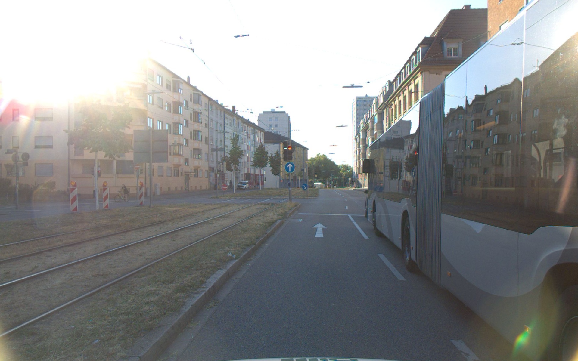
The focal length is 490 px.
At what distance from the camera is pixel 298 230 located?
51.4ft

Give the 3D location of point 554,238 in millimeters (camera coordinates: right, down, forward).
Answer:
(1735, 387, 3239)

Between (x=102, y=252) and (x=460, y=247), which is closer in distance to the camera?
(x=460, y=247)

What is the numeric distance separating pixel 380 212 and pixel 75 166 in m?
46.2

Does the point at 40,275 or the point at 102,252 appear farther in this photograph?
the point at 102,252

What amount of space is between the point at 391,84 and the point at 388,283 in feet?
197

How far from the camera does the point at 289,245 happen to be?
1188cm

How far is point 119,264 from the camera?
28.9ft

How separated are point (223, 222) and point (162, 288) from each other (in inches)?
470

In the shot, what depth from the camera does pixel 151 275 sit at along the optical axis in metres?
7.58

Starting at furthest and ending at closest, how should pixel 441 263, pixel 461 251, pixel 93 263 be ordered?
pixel 93 263
pixel 441 263
pixel 461 251

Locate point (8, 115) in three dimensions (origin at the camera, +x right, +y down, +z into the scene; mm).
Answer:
(-30152, -6231, 51355)

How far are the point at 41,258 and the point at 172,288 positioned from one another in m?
4.83

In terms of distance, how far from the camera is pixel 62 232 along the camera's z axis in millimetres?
14832

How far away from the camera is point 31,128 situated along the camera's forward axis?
51261mm

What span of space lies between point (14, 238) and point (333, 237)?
8.56 meters

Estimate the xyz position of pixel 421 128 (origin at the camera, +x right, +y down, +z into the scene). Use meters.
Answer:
(2.02, -0.74, 7.72)

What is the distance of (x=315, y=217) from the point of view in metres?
21.8

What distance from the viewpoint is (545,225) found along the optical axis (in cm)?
335

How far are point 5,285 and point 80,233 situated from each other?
798cm

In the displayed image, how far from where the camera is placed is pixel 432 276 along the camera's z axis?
6848 millimetres

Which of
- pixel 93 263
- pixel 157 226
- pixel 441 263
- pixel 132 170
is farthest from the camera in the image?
pixel 132 170

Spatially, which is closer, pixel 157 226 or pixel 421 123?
pixel 421 123
